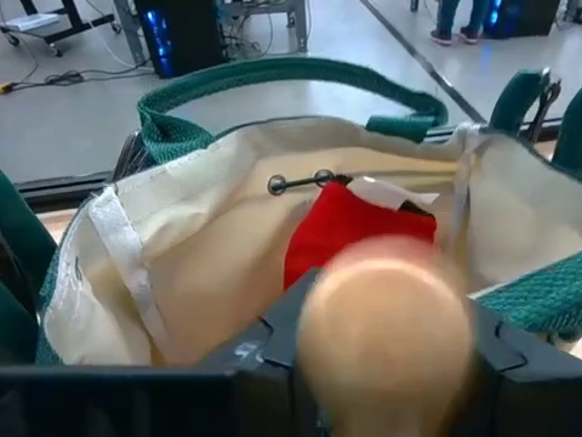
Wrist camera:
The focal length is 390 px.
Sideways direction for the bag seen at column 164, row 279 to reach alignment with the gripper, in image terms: right.
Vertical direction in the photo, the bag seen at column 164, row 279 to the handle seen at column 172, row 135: up.
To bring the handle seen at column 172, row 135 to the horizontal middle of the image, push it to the right.
